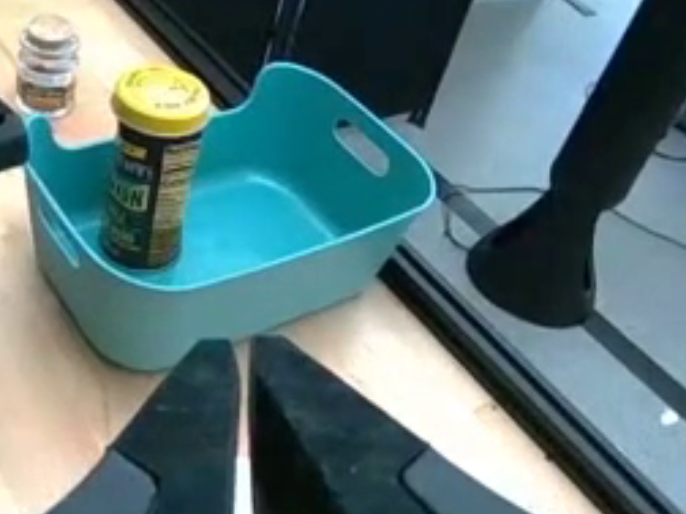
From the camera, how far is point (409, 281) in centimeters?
52.1 cm

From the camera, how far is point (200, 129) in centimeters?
43.0 cm

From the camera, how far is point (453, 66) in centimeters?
262.4 cm

